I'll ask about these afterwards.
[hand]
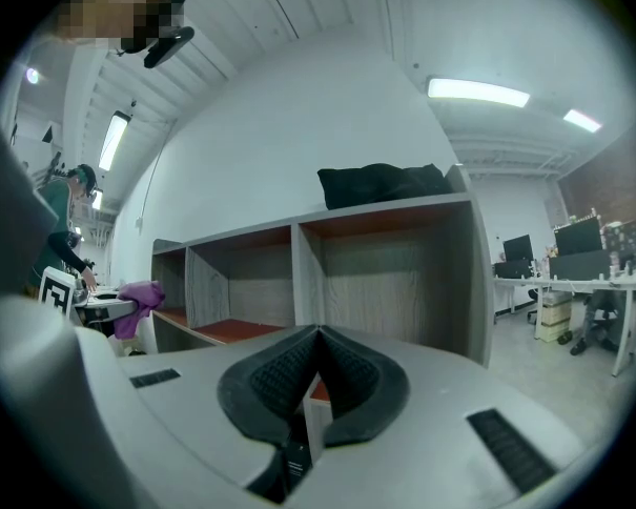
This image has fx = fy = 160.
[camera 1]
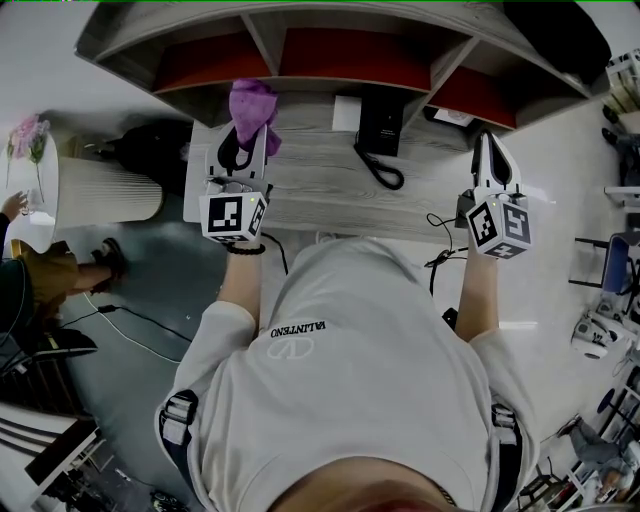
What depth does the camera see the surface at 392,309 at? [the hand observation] The camera's distance to the surface at 392,309 comes out to 29.5 cm.
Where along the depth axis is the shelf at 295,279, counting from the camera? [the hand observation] Relative to the camera, the shelf at 295,279 sits at a depth of 22.3 cm.
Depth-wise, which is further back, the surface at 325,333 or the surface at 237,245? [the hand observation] As for the surface at 325,333 and the surface at 237,245, the farther away is the surface at 237,245.
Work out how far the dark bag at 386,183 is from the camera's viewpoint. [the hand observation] The dark bag at 386,183 is at a depth of 22.6 cm.
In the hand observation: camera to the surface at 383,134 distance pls The camera's distance to the surface at 383,134 comes out to 33.0 cm.
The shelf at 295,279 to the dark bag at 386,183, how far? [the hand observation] The shelf at 295,279 and the dark bag at 386,183 are 20.4 cm apart.
